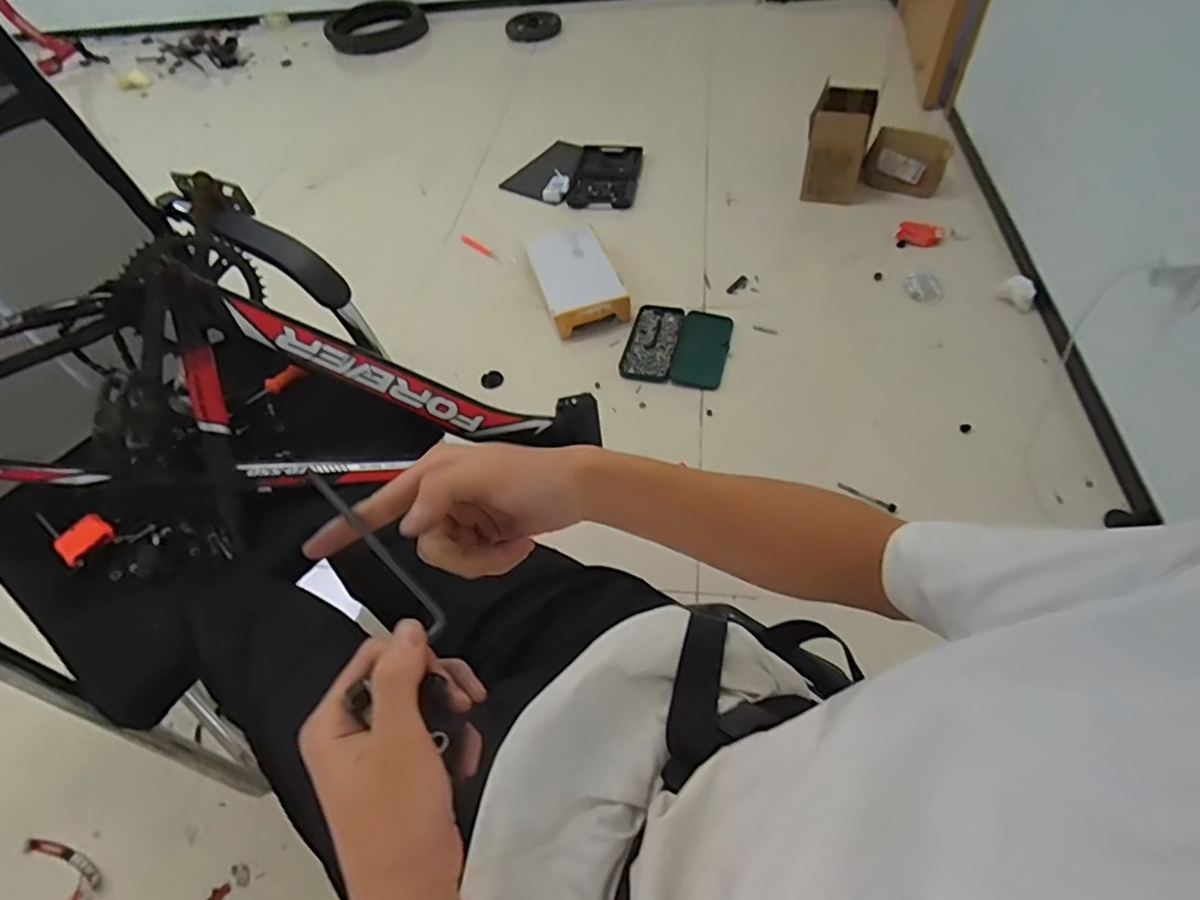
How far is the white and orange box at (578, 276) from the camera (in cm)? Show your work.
Edge pixels: (559, 229), (595, 322)
Physical span ≈ 26.1 cm
Span in pixels = √((595 - 559)² + (322 - 229)²) = 100 px
Focal length ≈ 610 px
Distance from the camera = focal length × physical span / span in pixels = 610 × 26.1 / 100 = 159.2 cm
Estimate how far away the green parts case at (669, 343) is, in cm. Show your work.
Edge pixels: (627, 340), (728, 355)
Physical span ≈ 25.0 cm
Span in pixels = √((728 - 627)² + (355 - 340)²) = 102 px
Distance from the camera = focal length × physical span / span in pixels = 610 × 25.0 / 102 = 149.5 cm
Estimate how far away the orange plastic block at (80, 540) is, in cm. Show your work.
Edge pixels: (59, 557), (107, 521)
Physical span ≈ 7.0 cm
Span in pixels = √((107 - 59)² + (557 - 521)²) = 60 px
Distance from the camera = focal length × physical span / span in pixels = 610 × 7.0 / 60 = 71.2 cm
